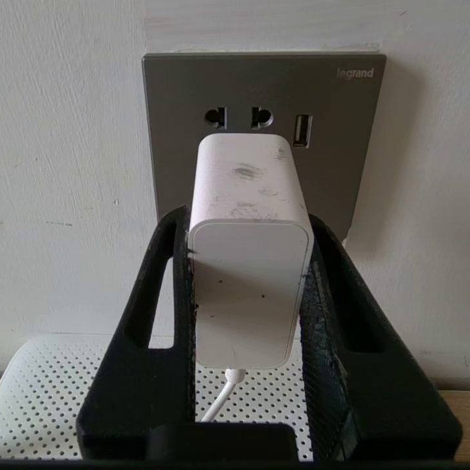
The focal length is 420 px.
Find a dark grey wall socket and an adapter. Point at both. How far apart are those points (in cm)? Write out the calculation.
Dark grey wall socket: pixel (322, 144), depth ≈ 15.7 cm
Adapter: pixel (247, 196), depth ≈ 10.7 cm
Offset across the image ≈ 4.1 cm
Depth offset = 15.7 − 10.7 = 5.0 cm
Distance = √(offset across the image² + depth offset²) = √(4.1² + 5.0²) = 6.5 cm
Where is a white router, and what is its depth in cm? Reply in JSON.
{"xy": [48, 391], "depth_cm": 21.1}
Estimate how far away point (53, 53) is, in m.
0.152
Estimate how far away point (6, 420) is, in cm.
19.9
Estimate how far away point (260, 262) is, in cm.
10.6
